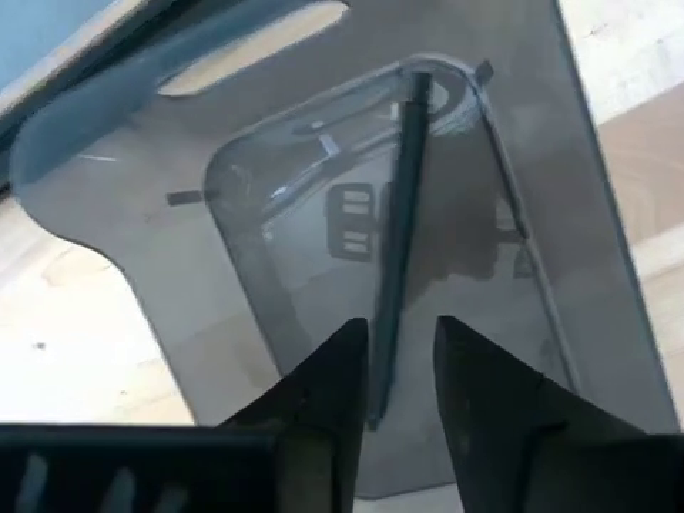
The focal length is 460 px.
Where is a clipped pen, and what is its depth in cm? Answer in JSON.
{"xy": [415, 109], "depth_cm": 17.6}
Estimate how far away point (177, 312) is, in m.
0.18
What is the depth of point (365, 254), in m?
0.19
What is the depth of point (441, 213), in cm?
18.4
